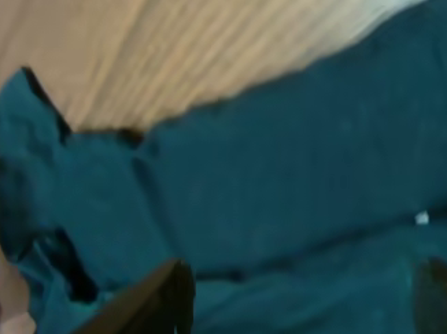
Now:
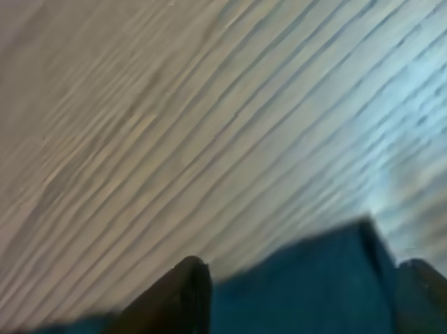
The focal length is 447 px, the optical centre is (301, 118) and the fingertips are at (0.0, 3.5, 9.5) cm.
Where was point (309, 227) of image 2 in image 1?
out of view
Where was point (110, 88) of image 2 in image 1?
out of view
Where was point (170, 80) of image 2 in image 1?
out of view
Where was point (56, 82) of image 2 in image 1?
out of view
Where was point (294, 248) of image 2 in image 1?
[403, 13]
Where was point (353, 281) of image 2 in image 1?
out of view
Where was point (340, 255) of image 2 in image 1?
out of view
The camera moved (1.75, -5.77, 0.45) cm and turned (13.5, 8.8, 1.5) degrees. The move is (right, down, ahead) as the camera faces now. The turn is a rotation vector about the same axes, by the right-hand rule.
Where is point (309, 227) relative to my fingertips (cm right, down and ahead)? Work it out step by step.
In image 1: out of view, so can't triangulate
Depth ≈ 20.3 cm
Right of the camera = (x - centre x) * depth / focal length = (309 - 301) * 20.3 / 447 = 0.4 cm
Down from the camera = (y - centre y) * depth / focal length = (227 - 118) * 20.3 / 447 = 5.0 cm
Offset = (right, down, depth) - fingertips = (0.4, 5.0, 20.3) - (0.0, 3.5, 9.5) = (0.4, 1.5, 10.8) cm
Would the fingertips close on that exact spot? no
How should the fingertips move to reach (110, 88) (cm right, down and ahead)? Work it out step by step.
In image 1: out of view, so can't triangulate
Depth ≈ 25.1 cm
Right of the camera = (x - centre x) * depth / focal length = (110 - 301) * 25.1 / 447 = -10.7 cm
Down from the camera = (y - centre y) * depth / focal length = (88 - 118) * 25.1 / 447 = -1.7 cm
Offset = (right, down, depth) - fingertips = (-10.7, -1.7, 25.1) - (0.0, 3.5, 9.5) = (-10.7, -5.2, 15.6) cm
Would the fingertips close on that exact spot? no
